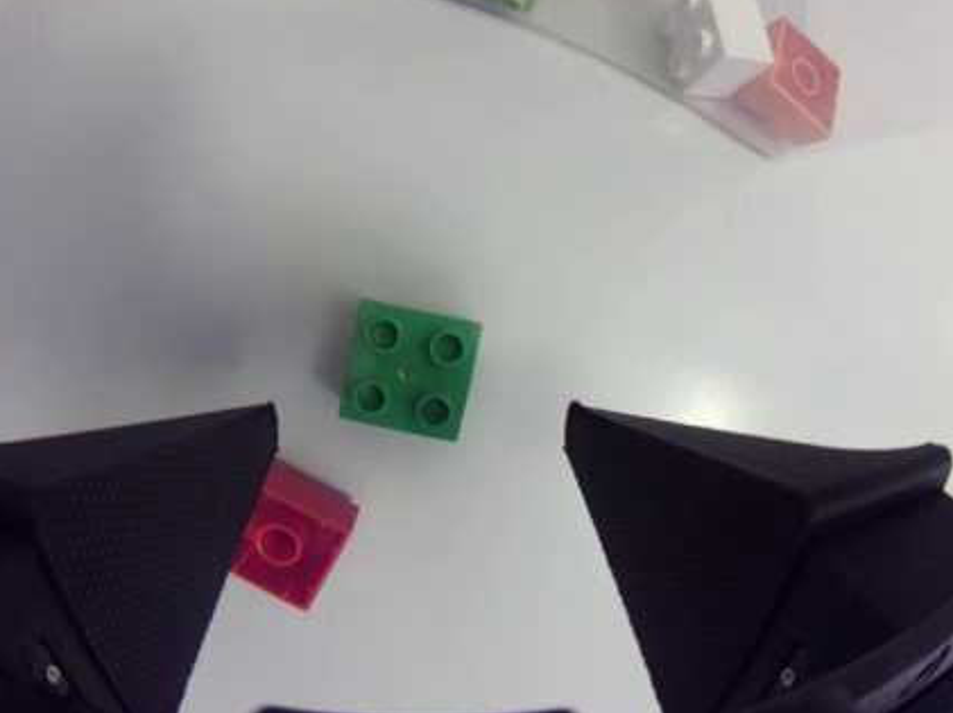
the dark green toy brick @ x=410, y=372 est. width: 0.031 m
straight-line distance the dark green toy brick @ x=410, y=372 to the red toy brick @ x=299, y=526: 0.053 m
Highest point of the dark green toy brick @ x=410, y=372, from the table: 0.023 m
